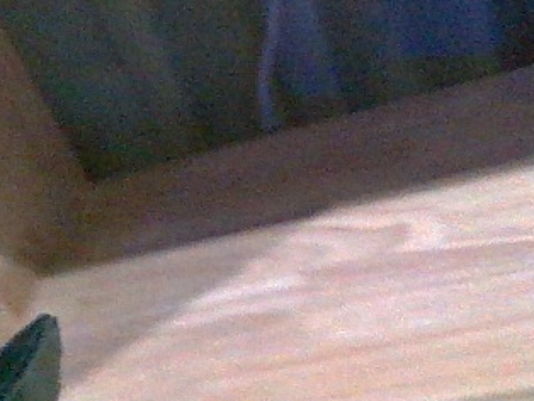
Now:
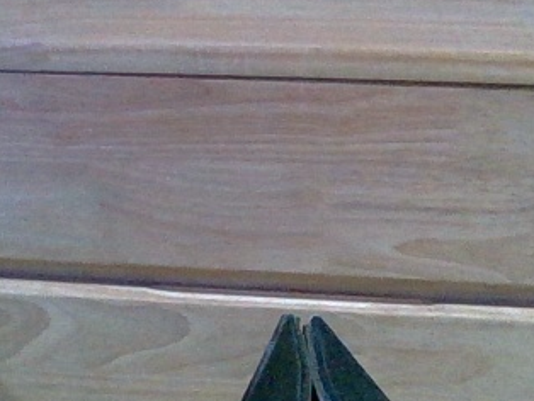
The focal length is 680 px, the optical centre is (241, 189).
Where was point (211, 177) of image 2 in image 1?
out of view
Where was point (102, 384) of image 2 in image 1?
out of view
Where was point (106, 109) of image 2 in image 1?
out of view
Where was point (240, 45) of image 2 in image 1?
out of view
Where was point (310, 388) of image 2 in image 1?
on the gripper
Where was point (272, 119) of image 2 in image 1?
out of view
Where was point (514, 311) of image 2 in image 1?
out of view
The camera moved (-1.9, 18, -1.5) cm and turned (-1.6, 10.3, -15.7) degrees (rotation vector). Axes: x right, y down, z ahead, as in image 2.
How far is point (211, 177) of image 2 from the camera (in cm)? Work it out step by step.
In image 1: out of view, so can't triangulate
Estimated depth: about 39.8 cm
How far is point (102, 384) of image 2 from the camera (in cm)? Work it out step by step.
In image 1: out of view, so can't triangulate
Estimated depth: about 51.6 cm
